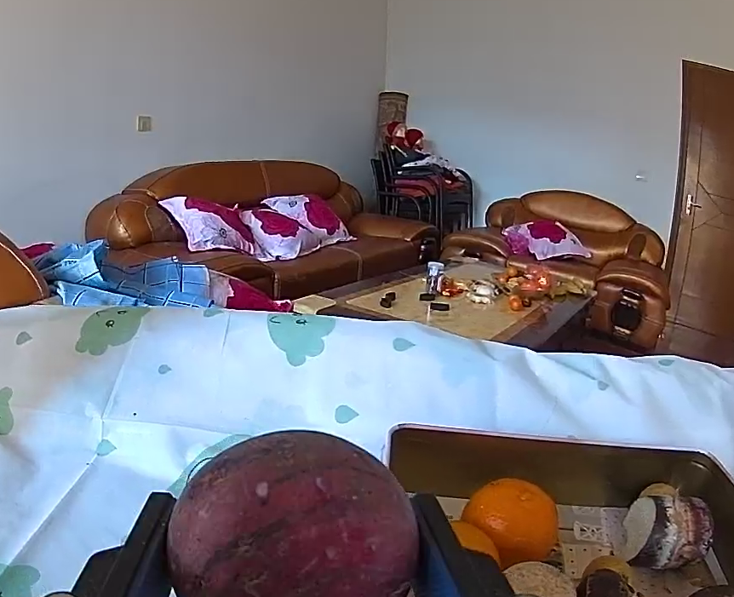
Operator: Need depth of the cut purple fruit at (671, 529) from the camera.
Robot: 0.208 meters
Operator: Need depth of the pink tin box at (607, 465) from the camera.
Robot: 0.262 meters
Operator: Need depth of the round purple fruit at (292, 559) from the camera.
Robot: 0.079 meters
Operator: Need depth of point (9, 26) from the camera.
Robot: 1.830 meters
